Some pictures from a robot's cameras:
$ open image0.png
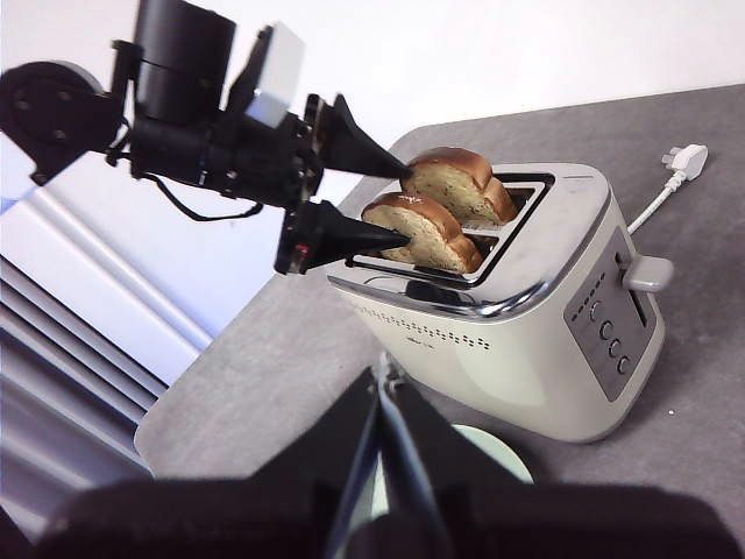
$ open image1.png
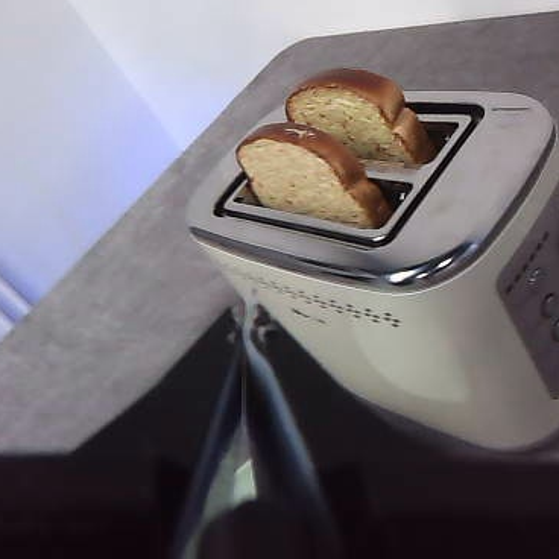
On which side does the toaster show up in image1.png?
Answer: Right
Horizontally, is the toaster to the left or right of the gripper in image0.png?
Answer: Right
